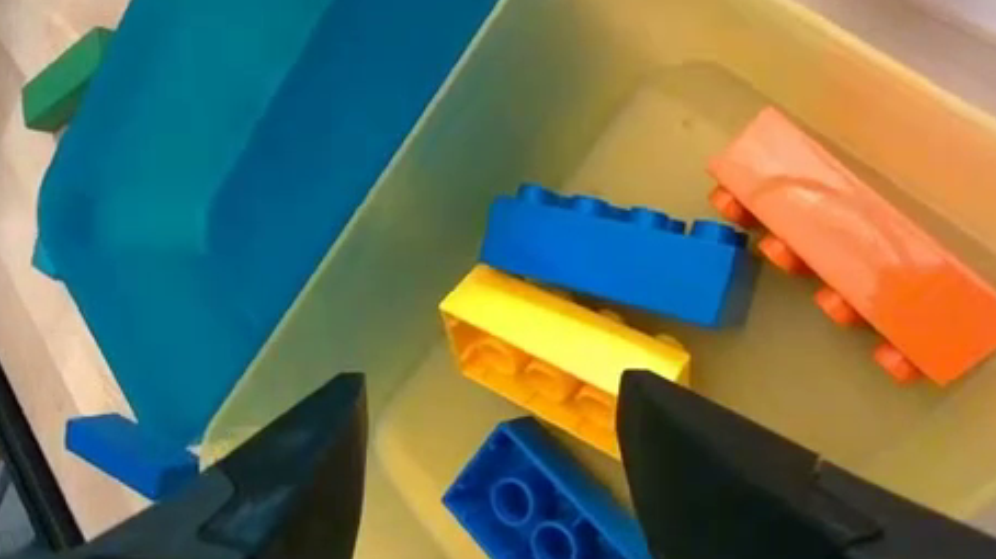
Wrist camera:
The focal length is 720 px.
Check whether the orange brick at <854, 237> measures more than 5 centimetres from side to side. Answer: no
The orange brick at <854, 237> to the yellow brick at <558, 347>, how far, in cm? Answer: 6.9
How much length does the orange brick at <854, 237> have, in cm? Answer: 6.4
